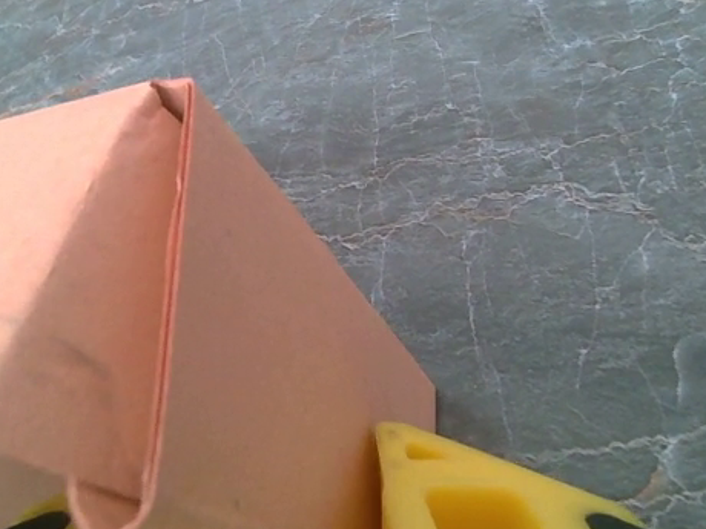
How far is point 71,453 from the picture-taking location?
0.05 metres

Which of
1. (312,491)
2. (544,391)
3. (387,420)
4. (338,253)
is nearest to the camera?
(312,491)

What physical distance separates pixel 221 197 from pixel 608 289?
10.0 centimetres

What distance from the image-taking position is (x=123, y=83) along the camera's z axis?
242mm

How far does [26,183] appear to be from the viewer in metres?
0.05

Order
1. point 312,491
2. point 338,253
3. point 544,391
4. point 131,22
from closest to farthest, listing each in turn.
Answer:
point 312,491 < point 544,391 < point 338,253 < point 131,22

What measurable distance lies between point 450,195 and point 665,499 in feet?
0.27

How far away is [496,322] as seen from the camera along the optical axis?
14.2 cm

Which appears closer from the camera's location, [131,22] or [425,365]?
[425,365]

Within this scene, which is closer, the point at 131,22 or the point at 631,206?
the point at 631,206

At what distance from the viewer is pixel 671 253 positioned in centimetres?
13.4

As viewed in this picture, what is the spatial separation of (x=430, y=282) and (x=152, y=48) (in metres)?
0.17

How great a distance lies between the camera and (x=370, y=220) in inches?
6.57

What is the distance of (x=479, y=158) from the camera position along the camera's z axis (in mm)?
163

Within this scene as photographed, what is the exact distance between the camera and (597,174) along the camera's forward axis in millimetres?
148

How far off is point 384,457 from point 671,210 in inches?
3.85

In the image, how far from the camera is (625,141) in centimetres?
14.9

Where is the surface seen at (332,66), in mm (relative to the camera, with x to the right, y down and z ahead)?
(-7, -67, 200)

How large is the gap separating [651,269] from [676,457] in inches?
1.55

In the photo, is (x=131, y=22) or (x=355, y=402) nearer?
(x=355, y=402)

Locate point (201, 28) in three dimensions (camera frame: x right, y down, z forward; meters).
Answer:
(-0.062, -0.097, 0.238)

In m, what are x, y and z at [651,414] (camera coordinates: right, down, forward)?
(0.059, 0.030, 0.123)

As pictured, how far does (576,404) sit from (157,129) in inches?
4.16
